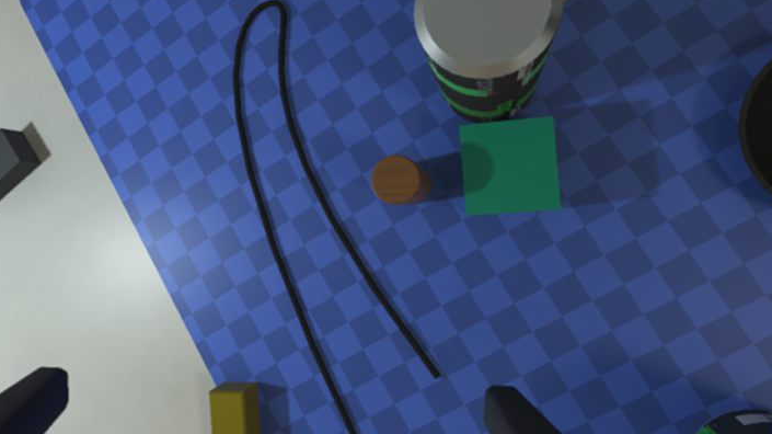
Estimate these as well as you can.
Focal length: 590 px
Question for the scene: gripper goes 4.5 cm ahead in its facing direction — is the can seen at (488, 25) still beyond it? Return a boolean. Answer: true
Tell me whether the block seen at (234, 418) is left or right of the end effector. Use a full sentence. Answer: Relative to the end effector, the block seen at (234, 418) falls on the left.
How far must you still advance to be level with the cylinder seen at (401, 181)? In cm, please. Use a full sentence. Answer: For the fingertips to be even with the cylinder seen at (401, 181), the arm must advance 16.3 cm.
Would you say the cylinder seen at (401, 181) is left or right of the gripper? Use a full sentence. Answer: Measured against the claw, the cylinder seen at (401, 181) lies right.
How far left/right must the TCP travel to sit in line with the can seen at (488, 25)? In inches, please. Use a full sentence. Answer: To be in line with the can seen at (488, 25), the fingertips should slide 2.8 in right.
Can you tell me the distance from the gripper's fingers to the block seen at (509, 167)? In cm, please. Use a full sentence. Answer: The block seen at (509, 167) lies roughly 20.8 cm from the fingertips.
